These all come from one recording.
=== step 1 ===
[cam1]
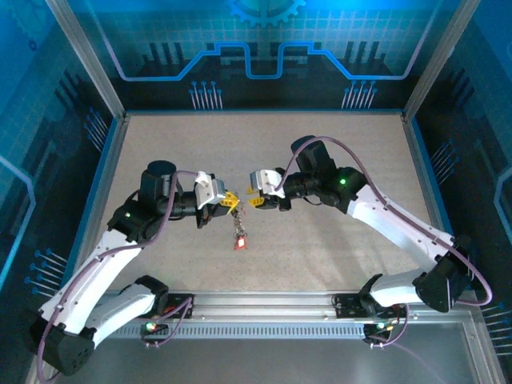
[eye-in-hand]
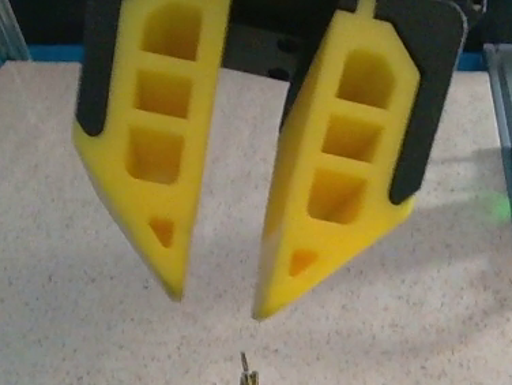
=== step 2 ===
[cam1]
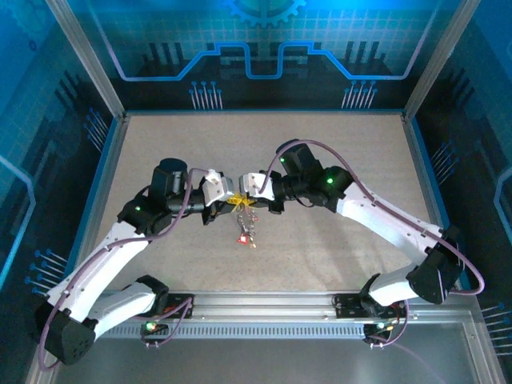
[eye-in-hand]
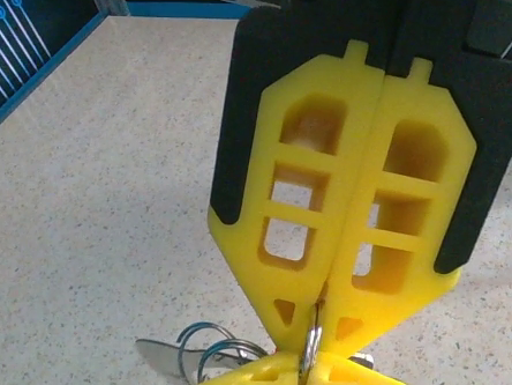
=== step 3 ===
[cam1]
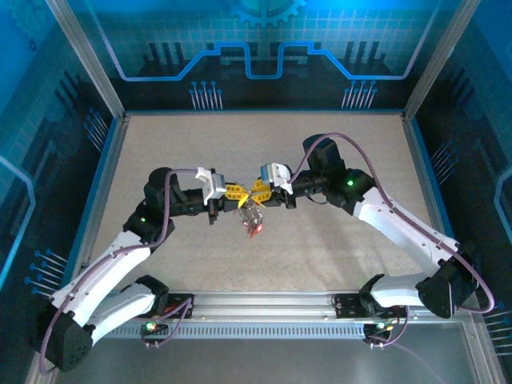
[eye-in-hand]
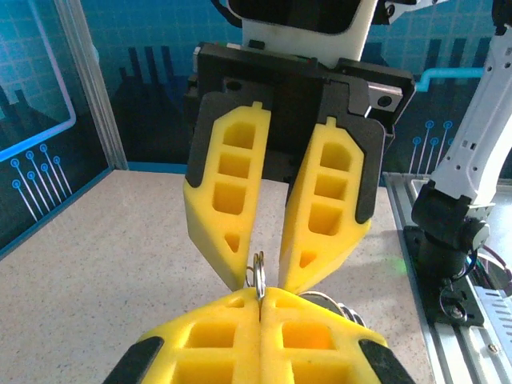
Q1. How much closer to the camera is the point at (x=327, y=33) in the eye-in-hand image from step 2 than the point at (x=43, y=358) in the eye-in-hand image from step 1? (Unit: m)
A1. 0.350 metres.

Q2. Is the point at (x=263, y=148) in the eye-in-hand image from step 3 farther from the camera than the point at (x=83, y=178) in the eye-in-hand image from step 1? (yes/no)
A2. No.

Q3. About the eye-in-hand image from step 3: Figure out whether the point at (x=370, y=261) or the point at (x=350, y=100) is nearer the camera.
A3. The point at (x=350, y=100).

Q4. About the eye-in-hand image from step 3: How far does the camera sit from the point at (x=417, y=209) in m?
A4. 0.439 metres.

